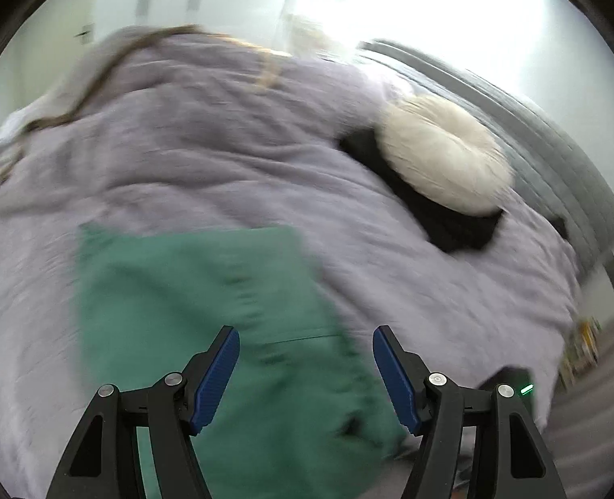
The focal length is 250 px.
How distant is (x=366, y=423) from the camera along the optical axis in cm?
19.0

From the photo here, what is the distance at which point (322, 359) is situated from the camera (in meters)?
0.223

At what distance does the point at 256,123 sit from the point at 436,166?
1.138 feet

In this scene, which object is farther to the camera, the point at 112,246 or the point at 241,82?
the point at 241,82

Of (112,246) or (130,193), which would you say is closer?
(112,246)

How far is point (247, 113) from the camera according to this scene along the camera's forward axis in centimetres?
38.9

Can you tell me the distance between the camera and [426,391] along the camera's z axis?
0.069 metres

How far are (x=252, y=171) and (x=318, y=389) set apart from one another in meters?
0.334

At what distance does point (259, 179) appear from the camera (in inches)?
15.54

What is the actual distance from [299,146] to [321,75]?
214 mm

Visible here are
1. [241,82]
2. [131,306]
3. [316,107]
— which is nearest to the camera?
[131,306]

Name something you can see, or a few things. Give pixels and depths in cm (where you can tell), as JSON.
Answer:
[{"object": "grey padded headboard", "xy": [545, 143]}, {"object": "white fluffy cushion", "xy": [444, 151], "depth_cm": 41.3}, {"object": "lilac bedspread", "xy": [183, 151], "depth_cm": 33.8}, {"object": "floor", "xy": [585, 425]}, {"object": "black garment", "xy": [436, 207], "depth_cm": 46.0}, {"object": "green garment", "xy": [207, 304]}]

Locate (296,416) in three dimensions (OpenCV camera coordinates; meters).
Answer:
(-0.009, 0.146, 0.184)

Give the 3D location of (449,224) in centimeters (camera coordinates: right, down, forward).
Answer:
(29.0, -5.5, 44.8)

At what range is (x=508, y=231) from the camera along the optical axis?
0.484 meters

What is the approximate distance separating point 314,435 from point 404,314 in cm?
19.2

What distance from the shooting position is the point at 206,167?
13.61 inches

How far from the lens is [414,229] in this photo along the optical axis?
44.6cm
